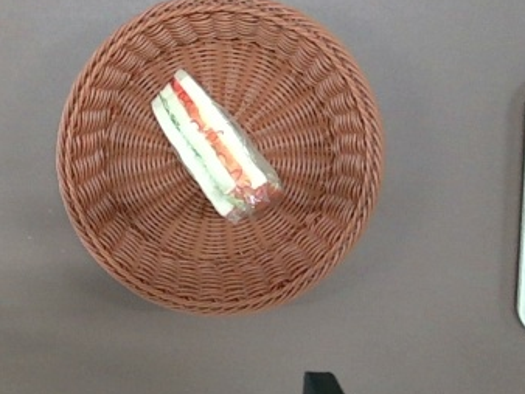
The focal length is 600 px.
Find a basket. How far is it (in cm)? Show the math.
Position in the image: (292, 87)
Opposite edges: (105, 268), (335, 39)
Span in pixels = sqrt((335 - 105)^2 + (268 - 39)^2) = 325 px
Physical span: about 29.1 cm
Depth = focal length * physical span / span in pixels = 600 * 29.1 / 325 = 53.7 cm
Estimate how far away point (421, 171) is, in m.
0.59
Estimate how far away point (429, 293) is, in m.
0.61
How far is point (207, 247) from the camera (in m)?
0.60
